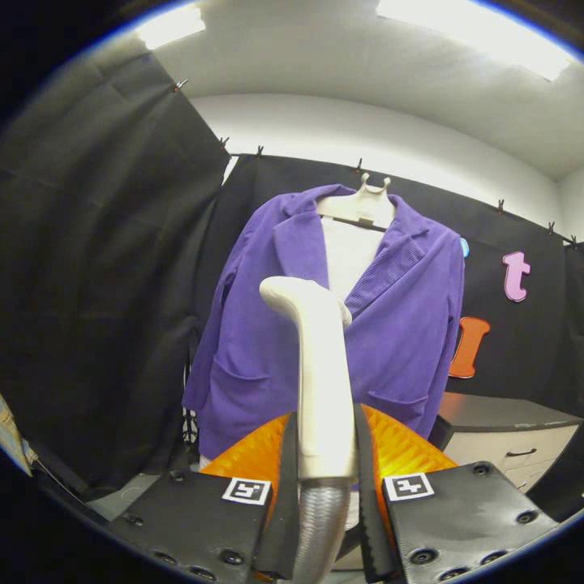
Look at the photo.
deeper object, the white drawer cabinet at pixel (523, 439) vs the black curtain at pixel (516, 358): the black curtain
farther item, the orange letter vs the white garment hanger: the orange letter
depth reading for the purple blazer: 0.434 metres
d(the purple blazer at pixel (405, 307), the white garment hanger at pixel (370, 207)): 0.245 metres
